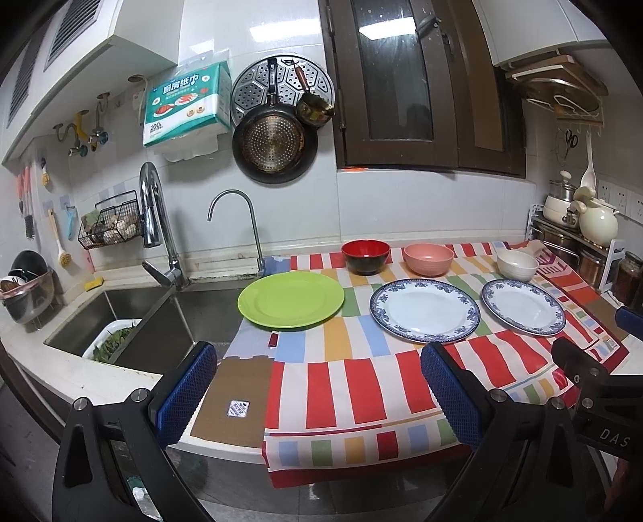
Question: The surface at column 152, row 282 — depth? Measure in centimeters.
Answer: 68.3 centimeters

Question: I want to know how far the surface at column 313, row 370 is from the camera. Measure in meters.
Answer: 0.319 meters

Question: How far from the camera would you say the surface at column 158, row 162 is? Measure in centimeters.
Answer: 55.8 centimeters

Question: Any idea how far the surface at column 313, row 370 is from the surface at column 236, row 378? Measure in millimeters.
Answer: 110 millimeters

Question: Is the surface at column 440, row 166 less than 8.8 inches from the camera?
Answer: Nope

